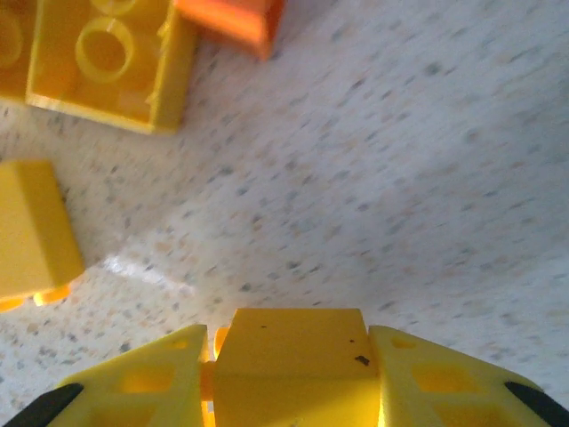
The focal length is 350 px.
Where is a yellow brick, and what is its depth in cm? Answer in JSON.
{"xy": [293, 366], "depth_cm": 7.7}
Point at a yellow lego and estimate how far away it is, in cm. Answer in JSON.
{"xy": [40, 257], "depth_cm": 9.9}
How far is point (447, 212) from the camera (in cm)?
11.3
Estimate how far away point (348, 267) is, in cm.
11.7
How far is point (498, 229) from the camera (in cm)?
11.5
